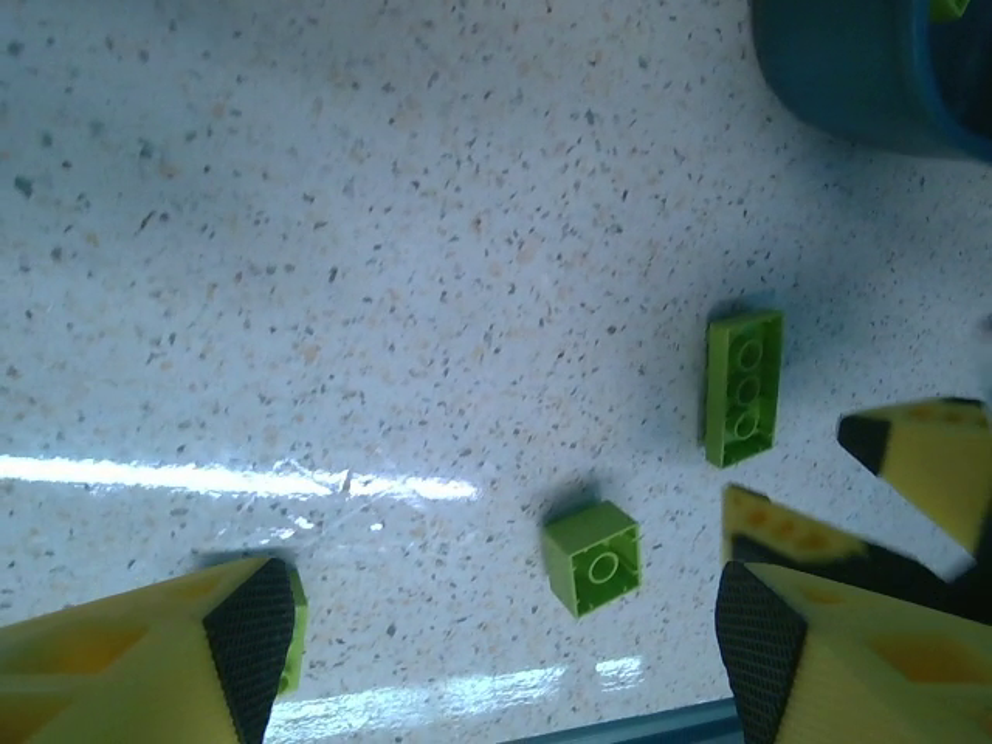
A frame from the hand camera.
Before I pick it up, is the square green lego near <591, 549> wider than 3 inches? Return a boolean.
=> False
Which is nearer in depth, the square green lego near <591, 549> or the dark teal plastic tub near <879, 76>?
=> dark teal plastic tub
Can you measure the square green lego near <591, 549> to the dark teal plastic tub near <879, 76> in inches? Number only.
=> 7.1
